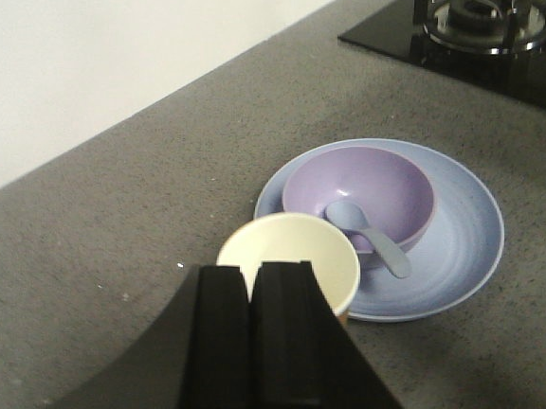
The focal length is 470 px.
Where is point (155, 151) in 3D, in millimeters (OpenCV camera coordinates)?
(-154, -69, 608)

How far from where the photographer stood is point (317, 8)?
2.744ft

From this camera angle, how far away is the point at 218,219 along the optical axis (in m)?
0.512

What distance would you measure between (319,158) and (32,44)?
0.364 m

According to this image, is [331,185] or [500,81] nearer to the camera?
[331,185]

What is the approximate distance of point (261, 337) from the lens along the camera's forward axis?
0.087 meters

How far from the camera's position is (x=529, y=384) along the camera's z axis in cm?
36.0

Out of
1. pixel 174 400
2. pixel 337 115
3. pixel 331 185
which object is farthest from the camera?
pixel 337 115

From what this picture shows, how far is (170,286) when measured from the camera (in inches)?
18.06

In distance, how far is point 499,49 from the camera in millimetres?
659

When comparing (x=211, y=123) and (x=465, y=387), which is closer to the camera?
(x=465, y=387)

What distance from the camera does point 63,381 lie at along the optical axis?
401mm

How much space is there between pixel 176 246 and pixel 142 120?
9.86 inches

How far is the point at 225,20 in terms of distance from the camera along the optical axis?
0.706m

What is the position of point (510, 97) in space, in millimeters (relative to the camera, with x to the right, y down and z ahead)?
(298, -135, 600)

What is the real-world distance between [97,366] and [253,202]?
0.741 ft

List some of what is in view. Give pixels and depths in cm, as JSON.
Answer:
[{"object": "dark speckled counter", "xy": [148, 187], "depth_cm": 56.3}, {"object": "black gas hob", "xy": [488, 22], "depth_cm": 66.2}, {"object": "brown paper cup", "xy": [289, 248], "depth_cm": 34.8}, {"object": "pale blue plate", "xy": [464, 240], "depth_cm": 45.0}, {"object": "lavender bowl", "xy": [374, 183], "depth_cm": 48.3}, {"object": "pale spoon", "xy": [369, 235], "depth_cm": 39.9}]

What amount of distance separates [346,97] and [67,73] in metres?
0.369
